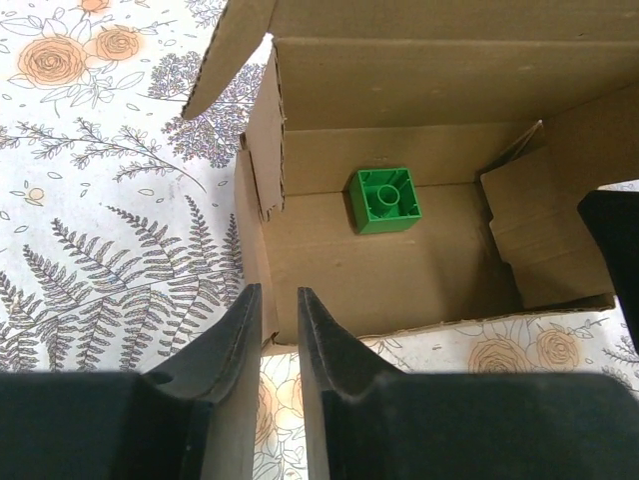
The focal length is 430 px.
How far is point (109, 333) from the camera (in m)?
0.216
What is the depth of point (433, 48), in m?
0.140
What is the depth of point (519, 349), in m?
0.247
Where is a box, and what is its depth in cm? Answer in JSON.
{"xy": [531, 99], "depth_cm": 19.4}
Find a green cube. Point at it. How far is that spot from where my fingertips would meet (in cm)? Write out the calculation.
Where the fingertips would meet: pixel (282, 298), depth ~ 14.9 cm
Green cube: pixel (381, 190), depth ~ 24.6 cm
Ahead = object depth - fingertip depth = 24.6 - 14.9 = 9.7 cm
Right of the fingertips ~ 5.6 cm
Down from the fingertips ~ -5.0 cm
Total distance = sqrt(ahead**2 + right**2 + down**2) = sqrt(9.7**2 + 5.6**2 + (-5.0)**2) = 12.3 cm
